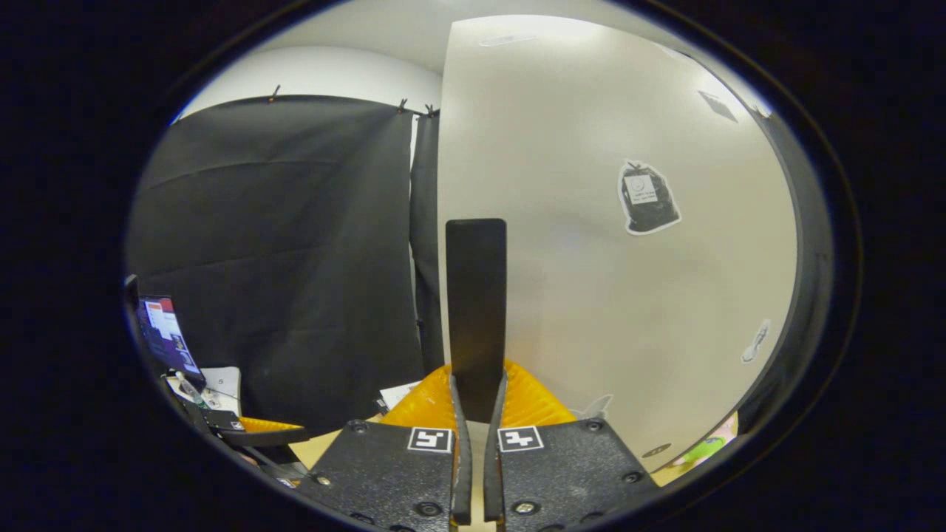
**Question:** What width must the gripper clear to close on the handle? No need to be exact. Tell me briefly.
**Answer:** Around 28mm across.

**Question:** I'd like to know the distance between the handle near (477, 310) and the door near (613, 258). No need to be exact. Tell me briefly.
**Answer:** Best guess: 82mm.

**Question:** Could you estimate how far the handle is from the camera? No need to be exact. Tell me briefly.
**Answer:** Around 110mm.

